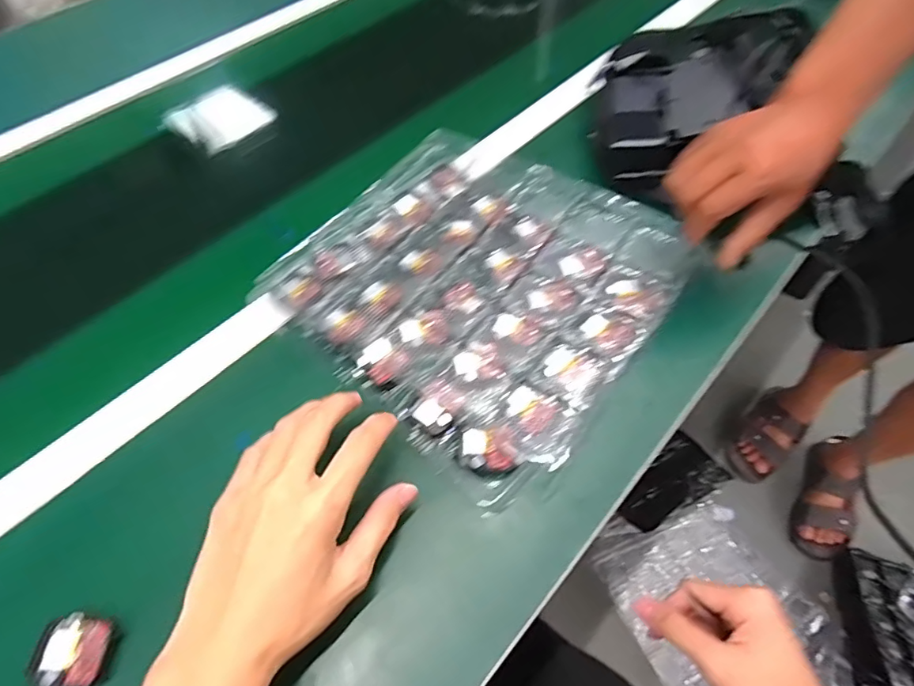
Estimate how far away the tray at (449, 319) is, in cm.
45.1
